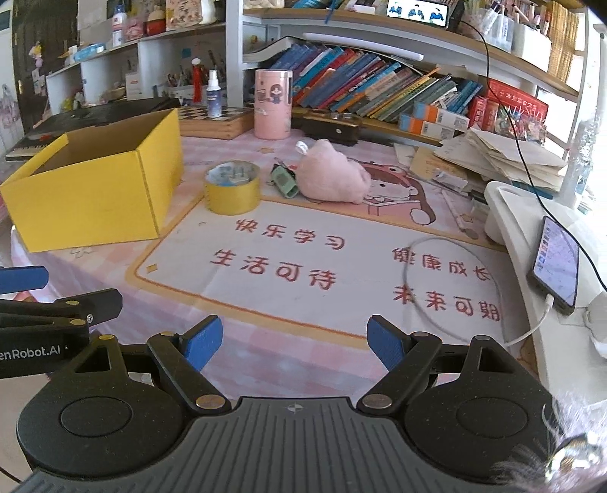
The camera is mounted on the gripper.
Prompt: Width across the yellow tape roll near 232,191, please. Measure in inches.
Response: about 2.9 in

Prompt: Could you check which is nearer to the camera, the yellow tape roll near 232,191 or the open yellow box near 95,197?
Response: the open yellow box

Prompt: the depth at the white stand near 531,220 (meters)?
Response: about 0.287 m

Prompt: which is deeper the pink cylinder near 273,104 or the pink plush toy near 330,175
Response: the pink cylinder

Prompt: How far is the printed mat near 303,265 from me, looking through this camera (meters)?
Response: about 0.304 m

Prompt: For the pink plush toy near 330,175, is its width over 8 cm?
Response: yes

